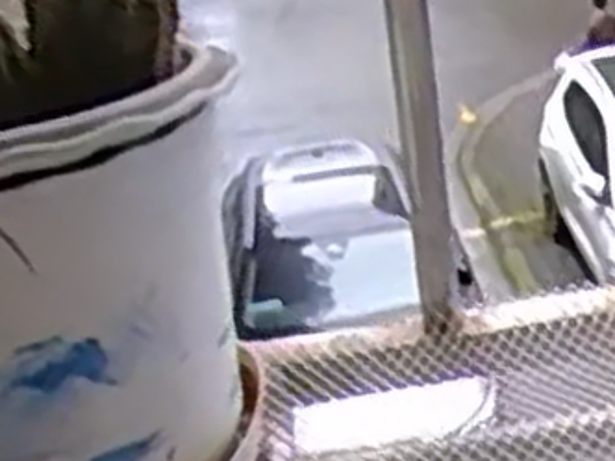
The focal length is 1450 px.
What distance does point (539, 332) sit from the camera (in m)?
0.69

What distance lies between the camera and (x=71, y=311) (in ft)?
1.70

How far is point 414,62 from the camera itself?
665 mm

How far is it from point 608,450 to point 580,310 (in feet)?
0.41

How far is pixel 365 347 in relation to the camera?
2.305ft

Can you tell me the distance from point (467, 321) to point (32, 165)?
10.98 inches

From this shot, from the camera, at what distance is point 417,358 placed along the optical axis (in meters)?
0.70

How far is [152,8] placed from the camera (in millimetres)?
540

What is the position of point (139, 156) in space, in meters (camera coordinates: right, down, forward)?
(-0.058, -0.026, 0.522)

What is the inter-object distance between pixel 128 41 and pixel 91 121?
0.185 feet

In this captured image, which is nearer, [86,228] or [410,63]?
[86,228]

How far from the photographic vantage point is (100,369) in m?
0.52

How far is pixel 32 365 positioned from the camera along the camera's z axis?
1.691 ft

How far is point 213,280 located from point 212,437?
6.0 centimetres

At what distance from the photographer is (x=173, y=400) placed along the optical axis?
0.55 m

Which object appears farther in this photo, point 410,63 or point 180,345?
point 410,63

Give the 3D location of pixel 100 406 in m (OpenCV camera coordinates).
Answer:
(-0.072, 0.062, 0.526)

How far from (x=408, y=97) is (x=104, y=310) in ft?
0.69

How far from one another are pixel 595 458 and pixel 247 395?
0.14 m

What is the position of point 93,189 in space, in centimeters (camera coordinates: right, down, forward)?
(-7.2, -1.4, 51.0)
